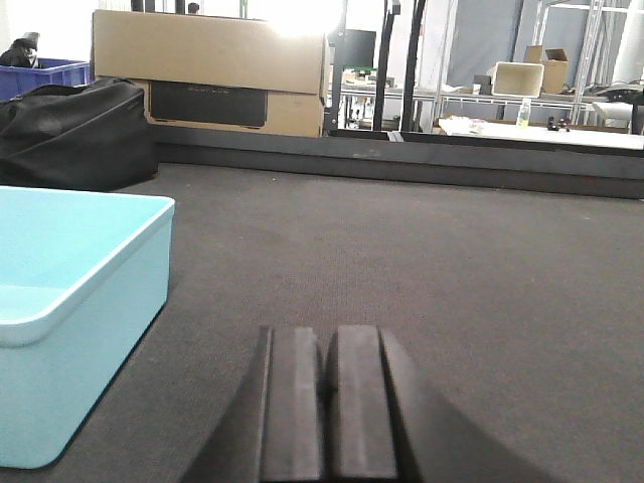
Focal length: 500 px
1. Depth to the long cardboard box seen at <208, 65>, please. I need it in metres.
1.035 m from the camera.
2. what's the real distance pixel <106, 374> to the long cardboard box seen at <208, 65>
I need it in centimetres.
Estimated: 80.8 cm.
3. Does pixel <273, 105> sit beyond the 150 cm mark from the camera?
No
